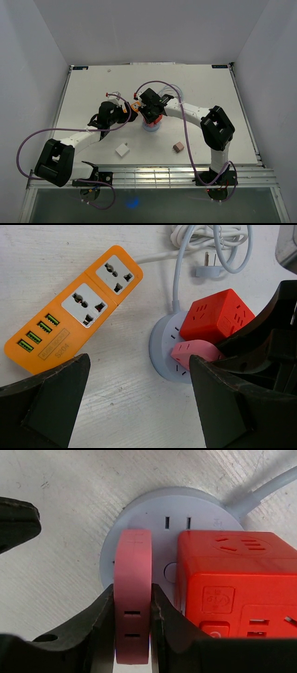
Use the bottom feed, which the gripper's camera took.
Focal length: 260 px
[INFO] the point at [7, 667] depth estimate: 3.5 cm.
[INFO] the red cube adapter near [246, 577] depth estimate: 10.4 cm.
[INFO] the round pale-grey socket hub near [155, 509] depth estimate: 15.5 cm.
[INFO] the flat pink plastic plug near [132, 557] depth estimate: 11.6 cm.
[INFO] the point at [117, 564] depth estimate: 11.5 cm.
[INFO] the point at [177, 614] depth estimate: 9.9 cm.
